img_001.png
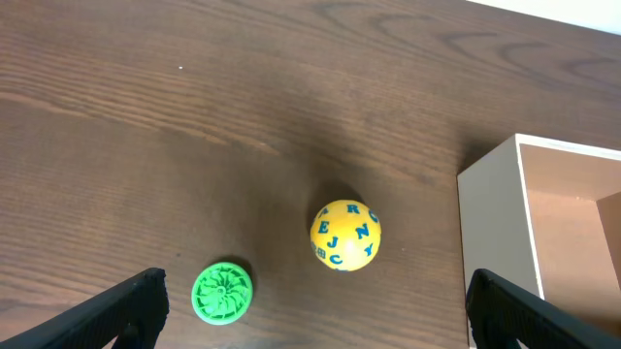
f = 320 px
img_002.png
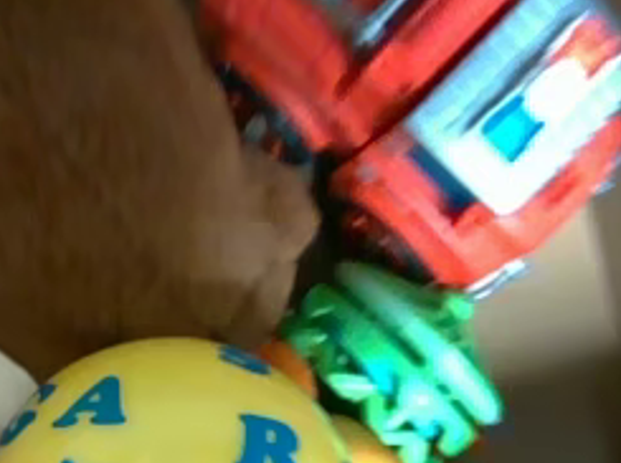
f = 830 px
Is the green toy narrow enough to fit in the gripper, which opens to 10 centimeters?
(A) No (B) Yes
(B) Yes
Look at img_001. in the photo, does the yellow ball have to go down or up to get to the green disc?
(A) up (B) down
(B) down
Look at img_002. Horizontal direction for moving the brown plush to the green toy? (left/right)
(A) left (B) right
(B) right
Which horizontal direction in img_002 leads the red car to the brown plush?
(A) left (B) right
(A) left
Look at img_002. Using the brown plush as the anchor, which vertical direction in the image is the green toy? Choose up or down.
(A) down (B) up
(A) down
